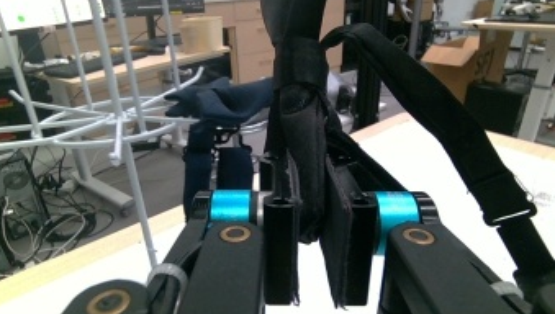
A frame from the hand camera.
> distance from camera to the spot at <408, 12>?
Roughly 351.9 cm.
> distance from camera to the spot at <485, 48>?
Roughly 216.1 cm.
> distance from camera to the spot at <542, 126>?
Roughly 216.5 cm.
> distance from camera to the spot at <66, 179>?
Roughly 185.6 cm.
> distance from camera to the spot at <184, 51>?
Roughly 164.1 cm.
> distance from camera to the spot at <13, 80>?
Roughly 219.4 cm.
